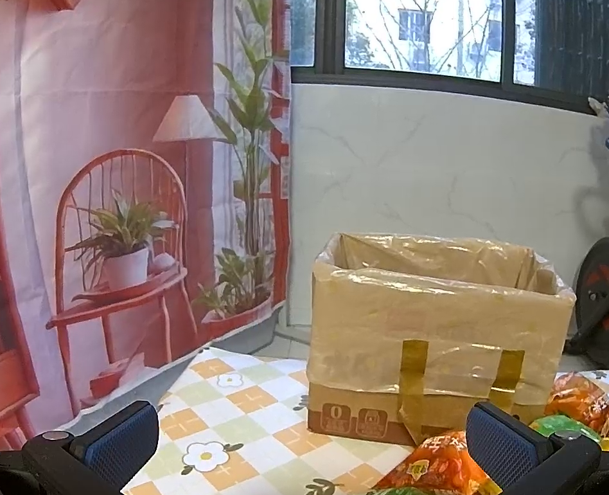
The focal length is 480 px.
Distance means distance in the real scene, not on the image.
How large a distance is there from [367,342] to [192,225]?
86.2cm

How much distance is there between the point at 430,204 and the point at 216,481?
1.521 meters

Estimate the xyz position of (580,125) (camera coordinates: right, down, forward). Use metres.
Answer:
(1.102, -0.517, 1.664)

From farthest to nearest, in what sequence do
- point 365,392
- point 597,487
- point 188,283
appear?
point 188,283 > point 365,392 > point 597,487

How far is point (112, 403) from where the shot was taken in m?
1.108

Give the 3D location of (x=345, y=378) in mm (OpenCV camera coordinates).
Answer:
(46, 148, 529)

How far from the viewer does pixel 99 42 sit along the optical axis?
0.910m

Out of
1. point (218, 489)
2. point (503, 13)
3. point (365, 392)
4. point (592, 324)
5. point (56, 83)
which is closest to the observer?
point (218, 489)

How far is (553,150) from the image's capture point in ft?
5.587

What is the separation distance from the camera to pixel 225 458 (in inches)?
20.12

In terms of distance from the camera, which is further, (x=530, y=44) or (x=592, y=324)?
(x=530, y=44)

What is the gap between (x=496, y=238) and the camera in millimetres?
1819

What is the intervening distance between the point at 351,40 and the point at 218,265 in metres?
1.076

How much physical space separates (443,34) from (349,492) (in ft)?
5.884

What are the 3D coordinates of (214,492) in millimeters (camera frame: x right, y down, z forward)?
(-97, 257, 454)

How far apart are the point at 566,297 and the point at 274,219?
1213mm

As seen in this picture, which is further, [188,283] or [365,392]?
[188,283]

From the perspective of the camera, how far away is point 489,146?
1.731 m

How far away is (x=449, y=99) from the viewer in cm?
170.2

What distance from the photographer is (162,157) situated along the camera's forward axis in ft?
3.753

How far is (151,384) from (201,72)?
0.844 meters

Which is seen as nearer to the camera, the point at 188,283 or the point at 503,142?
the point at 188,283

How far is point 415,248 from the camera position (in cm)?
66.8
